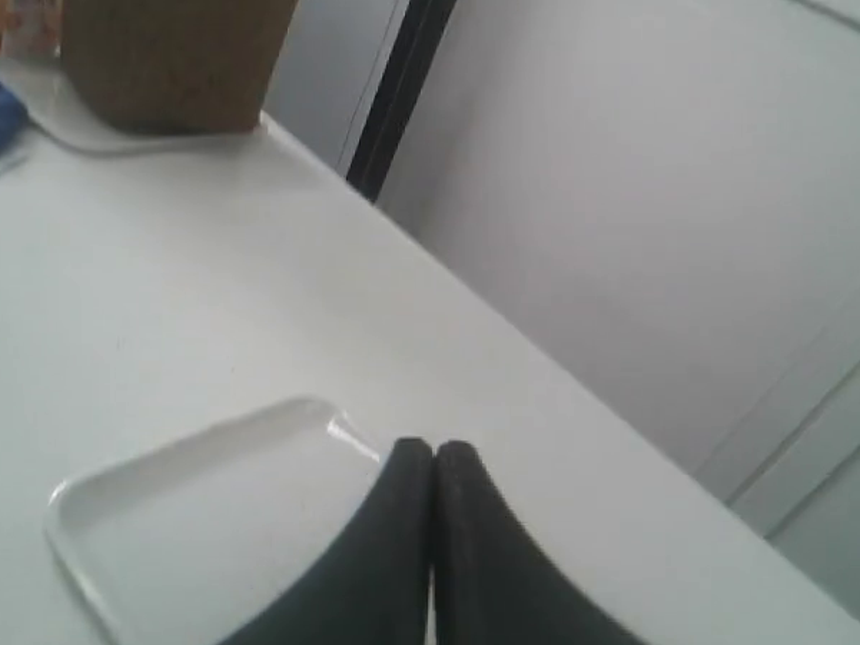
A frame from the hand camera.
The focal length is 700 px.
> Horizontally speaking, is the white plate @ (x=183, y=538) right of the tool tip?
no
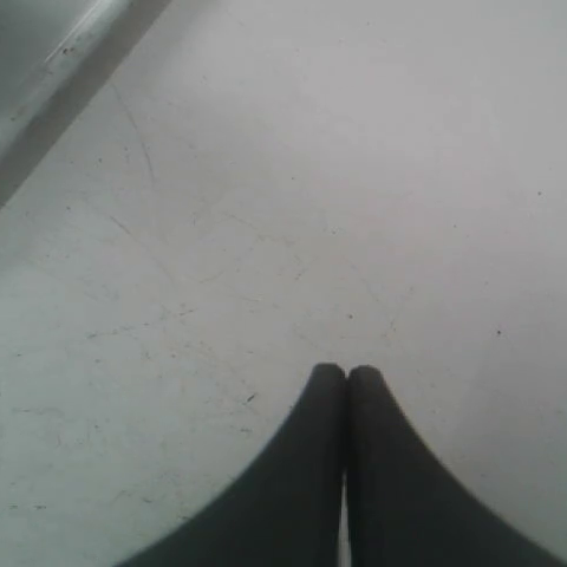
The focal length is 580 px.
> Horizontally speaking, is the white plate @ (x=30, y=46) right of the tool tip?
no
